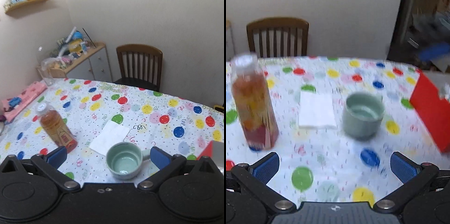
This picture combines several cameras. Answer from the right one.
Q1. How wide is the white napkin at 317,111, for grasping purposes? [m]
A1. Looks like 0.08 meters.

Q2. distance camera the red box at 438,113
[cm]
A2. The depth is 36 centimeters.

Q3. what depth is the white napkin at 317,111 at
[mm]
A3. It's 412 millimeters away.

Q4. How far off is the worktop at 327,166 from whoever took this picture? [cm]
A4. The depth is 31 centimeters.

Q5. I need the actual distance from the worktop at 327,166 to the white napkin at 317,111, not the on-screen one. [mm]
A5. Around 148 millimeters.

